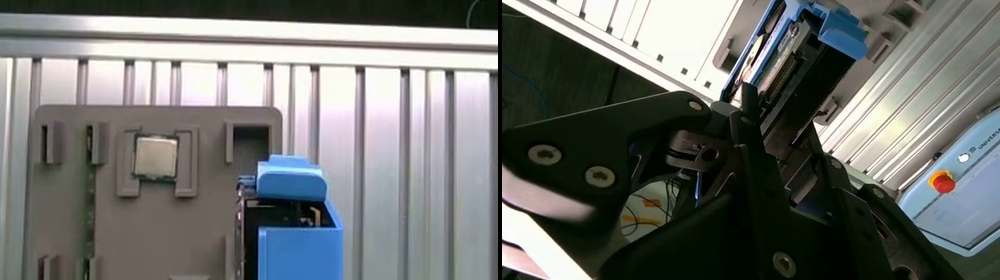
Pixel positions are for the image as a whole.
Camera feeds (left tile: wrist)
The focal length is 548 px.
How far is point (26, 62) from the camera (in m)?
0.461
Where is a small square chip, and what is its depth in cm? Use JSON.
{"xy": [156, 156], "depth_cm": 44.1}
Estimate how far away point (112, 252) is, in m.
0.447
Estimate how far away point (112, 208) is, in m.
0.449
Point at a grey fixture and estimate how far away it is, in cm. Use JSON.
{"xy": [134, 262], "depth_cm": 44.8}
